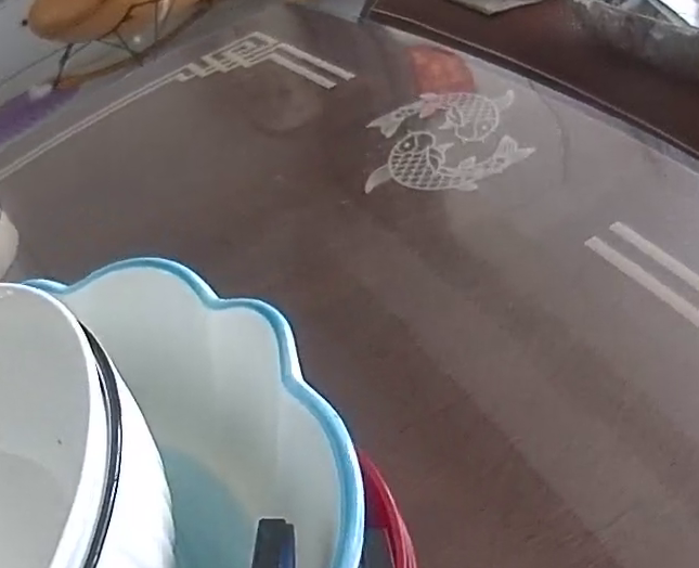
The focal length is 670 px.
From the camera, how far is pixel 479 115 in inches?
14.16

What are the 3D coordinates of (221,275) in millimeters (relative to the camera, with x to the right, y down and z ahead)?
(-60, -4, 312)

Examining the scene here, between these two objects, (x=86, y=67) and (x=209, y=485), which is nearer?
(x=209, y=485)

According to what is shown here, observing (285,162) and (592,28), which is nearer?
(285,162)

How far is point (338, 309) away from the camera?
10.73 inches

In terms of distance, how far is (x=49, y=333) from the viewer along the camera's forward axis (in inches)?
4.93

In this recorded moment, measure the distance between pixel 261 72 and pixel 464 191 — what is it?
0.247m

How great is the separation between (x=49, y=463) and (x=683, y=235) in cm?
24.6

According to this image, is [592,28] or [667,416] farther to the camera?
[592,28]

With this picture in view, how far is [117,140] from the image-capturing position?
47.5 centimetres

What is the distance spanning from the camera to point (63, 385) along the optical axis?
12.3 cm

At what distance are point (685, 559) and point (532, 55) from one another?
47.5cm

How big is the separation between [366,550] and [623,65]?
489 millimetres

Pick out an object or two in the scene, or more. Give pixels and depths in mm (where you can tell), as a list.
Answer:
- brown glass-topped table (643, 359)
- blue-rimmed scalloped plate (258, 381): 133 mm

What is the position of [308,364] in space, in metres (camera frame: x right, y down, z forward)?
(-0.016, 0.031, 0.255)

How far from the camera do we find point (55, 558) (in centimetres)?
8.1

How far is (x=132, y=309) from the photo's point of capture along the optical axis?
6.37 inches

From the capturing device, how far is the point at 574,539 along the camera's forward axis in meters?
0.176
